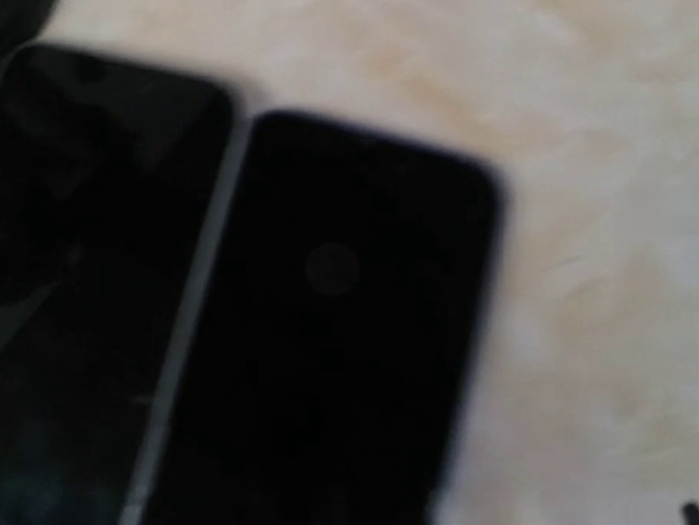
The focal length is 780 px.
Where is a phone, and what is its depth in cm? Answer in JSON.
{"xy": [317, 404], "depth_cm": 18.0}
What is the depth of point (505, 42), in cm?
22.5
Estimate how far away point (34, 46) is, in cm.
20.6
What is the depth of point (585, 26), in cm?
22.9
